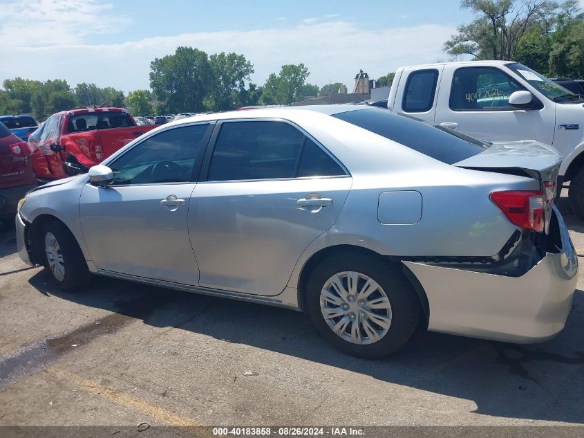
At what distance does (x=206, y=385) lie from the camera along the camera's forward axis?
3.46m

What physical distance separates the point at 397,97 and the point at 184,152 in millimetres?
3944

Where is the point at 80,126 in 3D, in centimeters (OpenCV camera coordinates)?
(-414, -181, 1041)

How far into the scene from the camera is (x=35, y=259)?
552 centimetres

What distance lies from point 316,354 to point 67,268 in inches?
109

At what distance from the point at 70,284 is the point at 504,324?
13.2 feet

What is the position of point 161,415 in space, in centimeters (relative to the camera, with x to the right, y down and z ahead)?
(-77, 116, 315)

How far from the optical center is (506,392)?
3.14m

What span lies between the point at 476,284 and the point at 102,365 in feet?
8.63

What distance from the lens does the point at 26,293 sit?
5.48 meters

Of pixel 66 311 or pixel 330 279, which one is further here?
pixel 66 311

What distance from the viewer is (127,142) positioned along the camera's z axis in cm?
976

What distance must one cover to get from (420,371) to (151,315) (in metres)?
2.43

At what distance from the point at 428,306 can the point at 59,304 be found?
11.7ft

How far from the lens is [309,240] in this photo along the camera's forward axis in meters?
3.56

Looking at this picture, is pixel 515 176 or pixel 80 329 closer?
pixel 515 176

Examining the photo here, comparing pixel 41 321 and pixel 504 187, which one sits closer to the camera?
pixel 504 187

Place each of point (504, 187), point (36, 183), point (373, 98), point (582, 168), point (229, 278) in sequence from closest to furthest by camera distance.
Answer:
point (504, 187), point (229, 278), point (582, 168), point (36, 183), point (373, 98)

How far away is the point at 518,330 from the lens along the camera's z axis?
306 cm

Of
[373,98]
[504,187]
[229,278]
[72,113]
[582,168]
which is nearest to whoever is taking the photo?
[504,187]

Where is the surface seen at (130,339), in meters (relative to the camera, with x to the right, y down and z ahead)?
(-1.28, 0.95, 4.22)

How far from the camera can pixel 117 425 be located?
309cm

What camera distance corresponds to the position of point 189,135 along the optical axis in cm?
445
